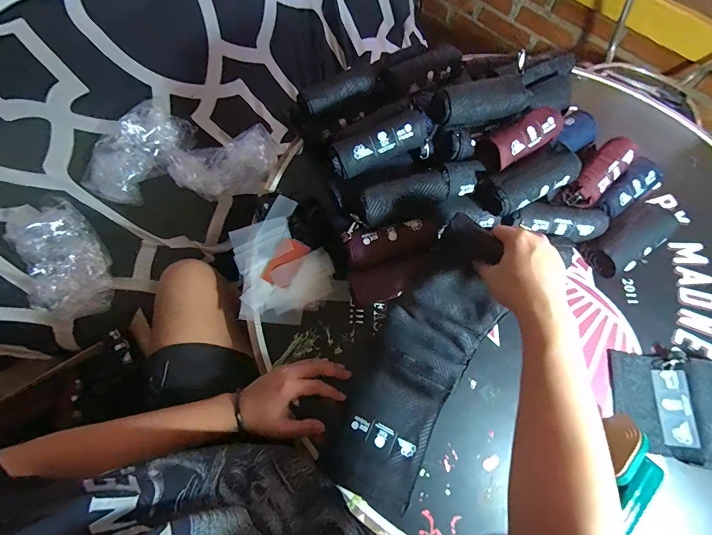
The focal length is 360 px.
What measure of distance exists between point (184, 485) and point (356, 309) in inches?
13.29

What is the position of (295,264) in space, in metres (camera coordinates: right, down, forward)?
(-0.104, -0.006, 0.614)

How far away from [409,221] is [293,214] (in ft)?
0.699

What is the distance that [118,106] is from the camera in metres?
1.226

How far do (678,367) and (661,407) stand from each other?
2.65 inches

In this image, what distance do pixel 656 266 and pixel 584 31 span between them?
95.5 cm

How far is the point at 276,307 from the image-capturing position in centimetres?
59.4

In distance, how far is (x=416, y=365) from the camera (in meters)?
0.540

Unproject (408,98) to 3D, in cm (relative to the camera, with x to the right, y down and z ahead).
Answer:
(9.5, -30.5, 64.5)

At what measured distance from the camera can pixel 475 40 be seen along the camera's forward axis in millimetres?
1417

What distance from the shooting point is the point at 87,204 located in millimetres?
945

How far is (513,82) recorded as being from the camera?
57.2 centimetres

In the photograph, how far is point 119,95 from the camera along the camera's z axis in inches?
47.52

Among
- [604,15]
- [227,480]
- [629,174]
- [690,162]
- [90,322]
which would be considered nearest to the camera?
[227,480]

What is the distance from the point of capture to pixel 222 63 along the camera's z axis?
3.453 feet

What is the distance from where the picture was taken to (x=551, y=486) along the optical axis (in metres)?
0.303

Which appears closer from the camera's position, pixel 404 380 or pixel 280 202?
pixel 404 380

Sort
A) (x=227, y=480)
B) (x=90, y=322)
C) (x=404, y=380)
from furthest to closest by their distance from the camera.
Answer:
(x=90, y=322) → (x=404, y=380) → (x=227, y=480)

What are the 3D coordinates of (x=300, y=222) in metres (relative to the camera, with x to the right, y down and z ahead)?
(-0.098, -0.080, 0.632)

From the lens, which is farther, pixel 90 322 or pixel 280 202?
pixel 90 322

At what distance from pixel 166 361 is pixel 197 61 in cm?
126.7

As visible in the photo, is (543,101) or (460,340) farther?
(543,101)

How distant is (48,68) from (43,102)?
0.306 feet
